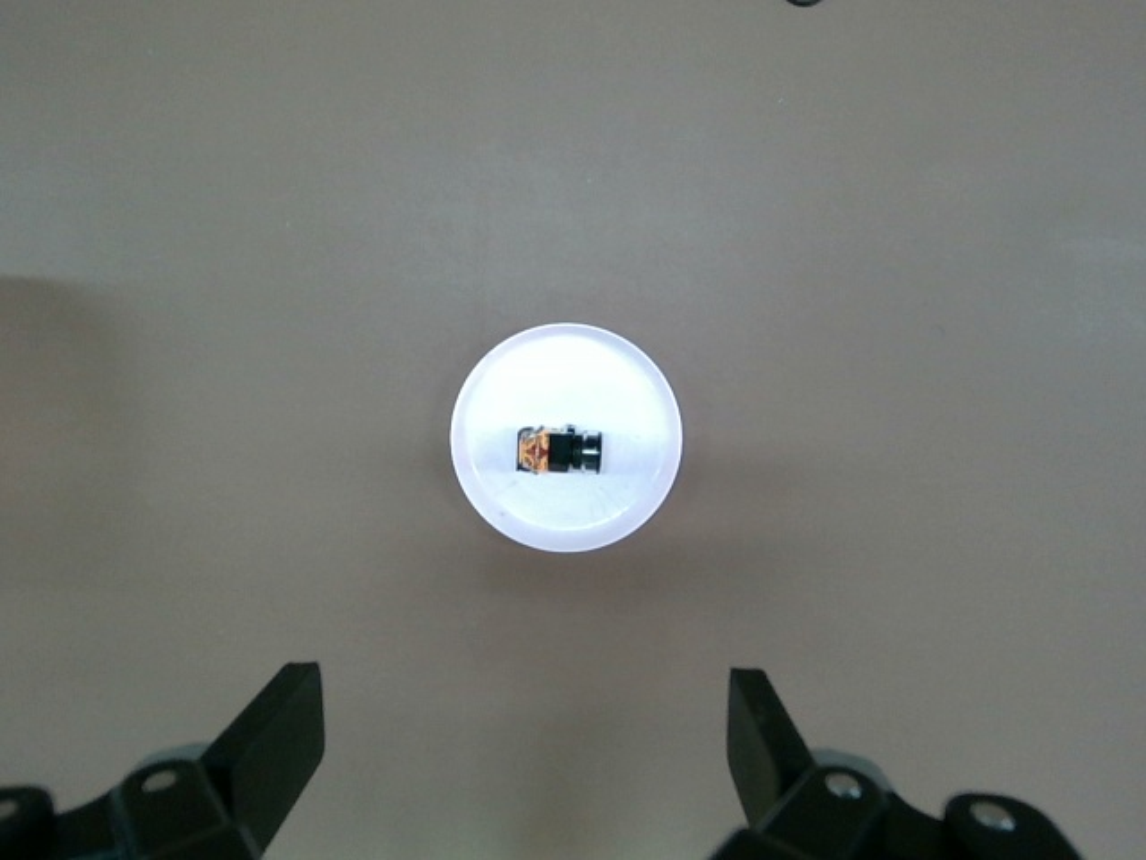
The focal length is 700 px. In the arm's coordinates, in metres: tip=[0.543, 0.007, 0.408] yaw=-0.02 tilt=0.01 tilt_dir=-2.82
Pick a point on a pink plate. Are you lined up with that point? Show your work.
Pink plate: pixel (618, 502)
Spot straight below the gripper: (562, 450)
Offset right in the image ≈ 0.046 m
Offset up in the image ≈ -0.047 m
Image right, in the arm's axes = (cos(yaw), sin(yaw)) = (cos(-0.02), sin(-0.02)) = (1.000, -0.020)
Image up, in the arm's axes = (-sin(yaw), cos(yaw)) = (0.020, 1.000)
Move = offset right × image right + offset up × image up = 0.046 × (1.000, -0.020) + (-0.047) × (0.020, 1.000) = (0.045, -0.048) m
Target = tip + move = (0.543, 0.007) + (0.045, -0.048) = (0.588, -0.041) m
Length of the move = √(0.045² + (-0.048)²) = 0.066 m
Lined up (within 0.02 m)? 0.066 ≥ 0.02, so no
